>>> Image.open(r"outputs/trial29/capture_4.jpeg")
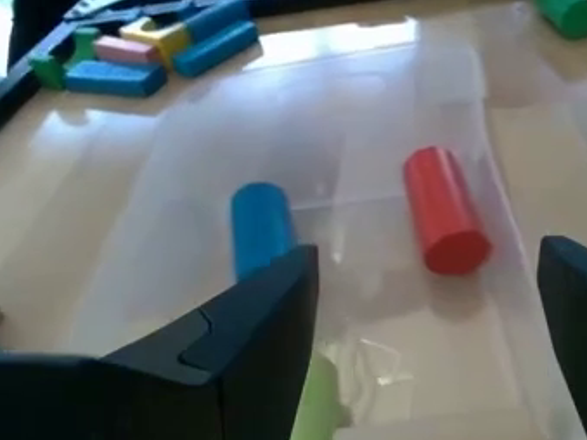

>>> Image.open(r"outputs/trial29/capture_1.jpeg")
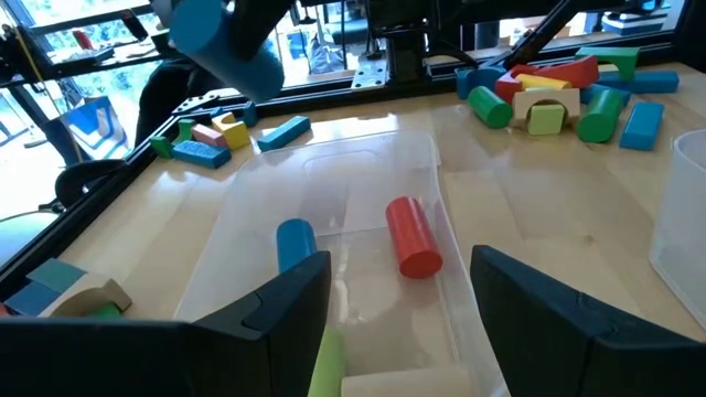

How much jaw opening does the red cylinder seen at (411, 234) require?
2.8 cm
